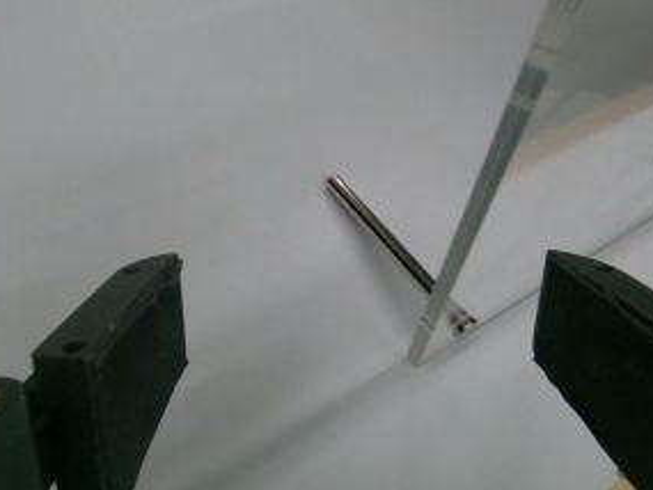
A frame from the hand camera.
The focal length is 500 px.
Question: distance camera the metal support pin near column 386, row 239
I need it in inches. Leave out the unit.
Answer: 6.6

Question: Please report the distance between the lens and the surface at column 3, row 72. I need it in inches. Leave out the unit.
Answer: 7.0

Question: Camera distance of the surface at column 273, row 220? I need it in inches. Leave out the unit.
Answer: 6.6

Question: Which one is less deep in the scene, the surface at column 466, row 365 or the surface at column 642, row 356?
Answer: surface at column 642, row 356

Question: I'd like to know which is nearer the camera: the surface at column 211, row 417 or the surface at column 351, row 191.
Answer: surface at column 211, row 417

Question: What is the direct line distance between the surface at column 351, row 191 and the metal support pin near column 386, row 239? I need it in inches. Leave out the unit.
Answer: 0.9

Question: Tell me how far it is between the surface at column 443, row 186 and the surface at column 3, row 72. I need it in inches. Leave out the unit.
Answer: 6.6

